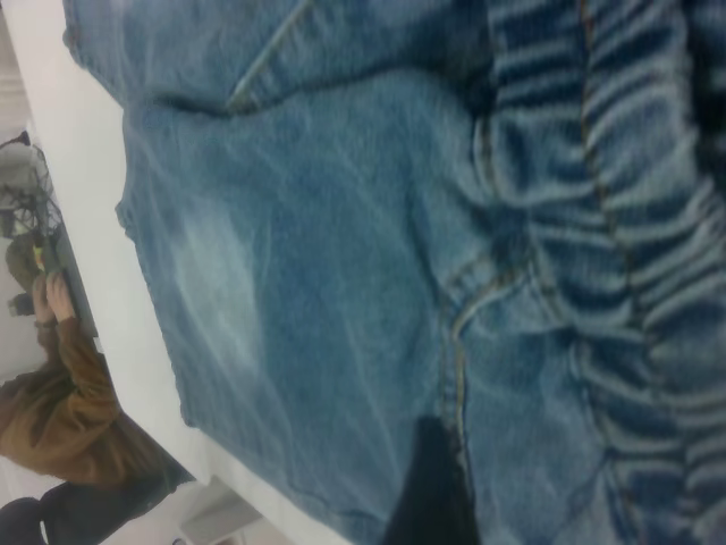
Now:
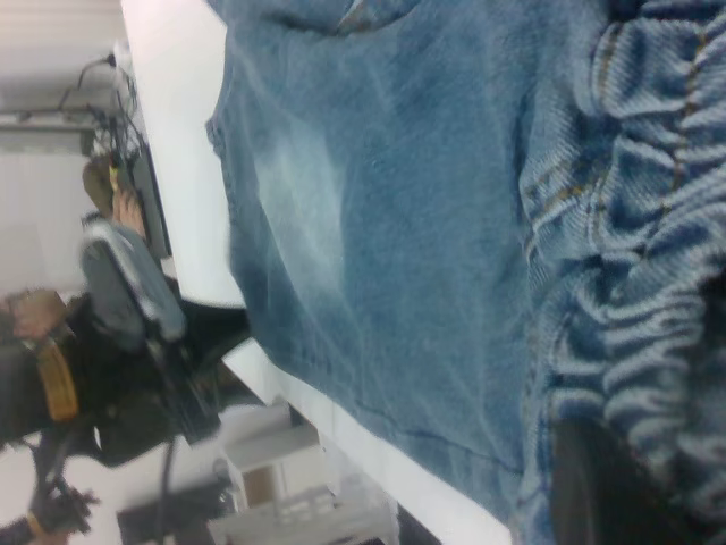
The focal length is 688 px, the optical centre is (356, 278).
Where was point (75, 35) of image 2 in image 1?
out of view
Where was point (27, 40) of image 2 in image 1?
out of view
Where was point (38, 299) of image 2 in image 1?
out of view
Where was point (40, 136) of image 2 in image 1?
out of view
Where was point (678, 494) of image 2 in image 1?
on the gripper
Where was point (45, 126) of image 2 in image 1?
out of view
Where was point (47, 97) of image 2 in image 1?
out of view
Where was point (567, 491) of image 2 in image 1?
on the gripper
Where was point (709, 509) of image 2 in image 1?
on the gripper
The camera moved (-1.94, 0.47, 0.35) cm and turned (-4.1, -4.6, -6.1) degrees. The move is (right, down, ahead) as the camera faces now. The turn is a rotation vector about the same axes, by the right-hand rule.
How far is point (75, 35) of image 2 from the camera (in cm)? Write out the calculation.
Same point in image 1: out of view, so can't triangulate
Estimated depth ≈ 105.0 cm
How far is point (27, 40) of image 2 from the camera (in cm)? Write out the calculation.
Same point in image 1: out of view, so can't triangulate
Estimated depth ≈ 102.3 cm
